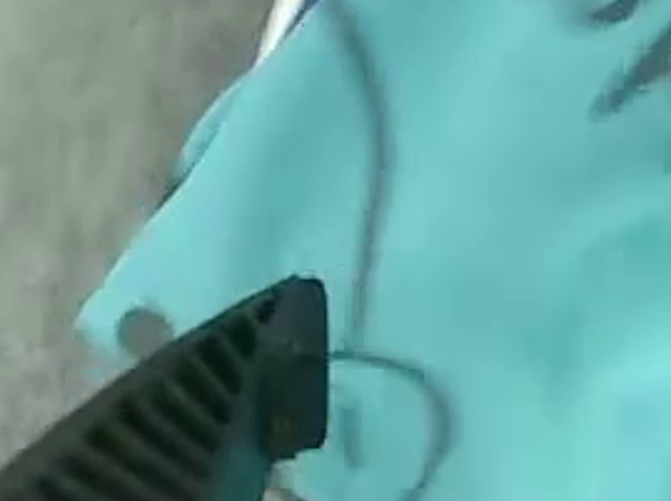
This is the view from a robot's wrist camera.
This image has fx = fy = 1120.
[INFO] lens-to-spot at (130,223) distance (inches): 7.9
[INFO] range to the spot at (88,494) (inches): 3.9
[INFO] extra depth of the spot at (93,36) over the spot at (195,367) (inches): 3.1
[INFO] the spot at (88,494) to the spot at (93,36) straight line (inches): 4.4
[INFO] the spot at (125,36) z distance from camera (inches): 7.6
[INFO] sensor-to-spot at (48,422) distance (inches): 8.3
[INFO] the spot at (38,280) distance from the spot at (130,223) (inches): 0.8
